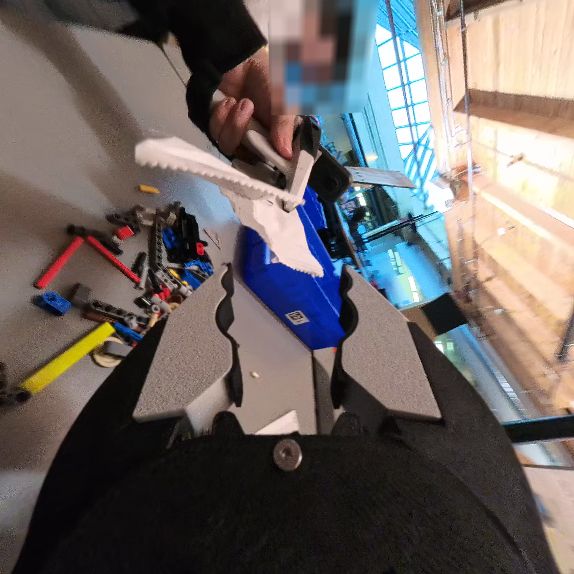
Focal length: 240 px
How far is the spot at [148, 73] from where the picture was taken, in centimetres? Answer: 34.9 centimetres
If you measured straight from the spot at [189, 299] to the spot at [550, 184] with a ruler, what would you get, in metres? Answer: 5.071 metres
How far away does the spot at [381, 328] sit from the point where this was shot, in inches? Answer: 3.4 inches
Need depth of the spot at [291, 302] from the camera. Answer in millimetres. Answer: 413 millimetres
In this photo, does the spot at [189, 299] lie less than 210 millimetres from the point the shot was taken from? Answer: Yes
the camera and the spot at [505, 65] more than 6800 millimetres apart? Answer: No
